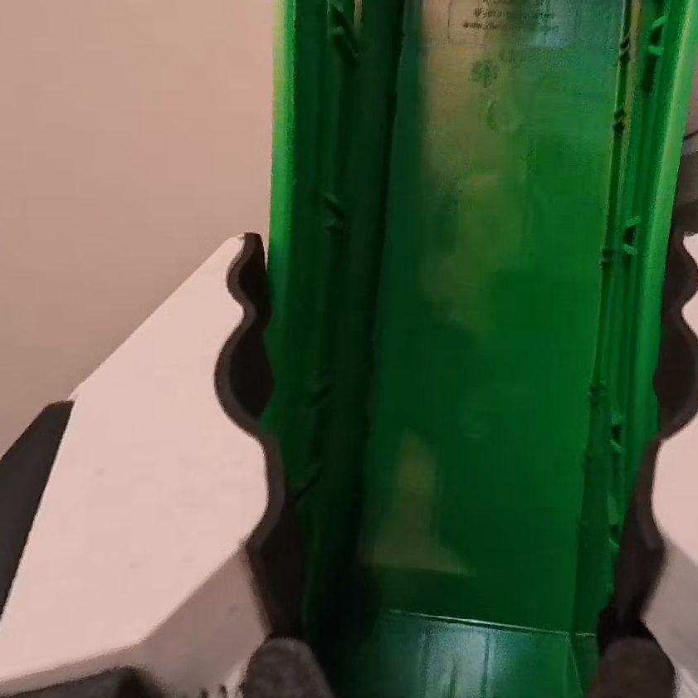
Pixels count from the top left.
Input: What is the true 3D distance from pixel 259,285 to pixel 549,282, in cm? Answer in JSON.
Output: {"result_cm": 11.1}
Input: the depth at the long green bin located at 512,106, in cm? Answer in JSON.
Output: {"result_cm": 20.7}
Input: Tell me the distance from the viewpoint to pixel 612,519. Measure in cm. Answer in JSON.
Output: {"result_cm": 15.0}
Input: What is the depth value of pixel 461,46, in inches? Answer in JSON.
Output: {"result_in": 8.3}
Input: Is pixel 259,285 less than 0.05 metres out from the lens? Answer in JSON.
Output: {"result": false}
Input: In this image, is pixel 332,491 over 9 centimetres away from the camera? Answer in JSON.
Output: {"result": true}
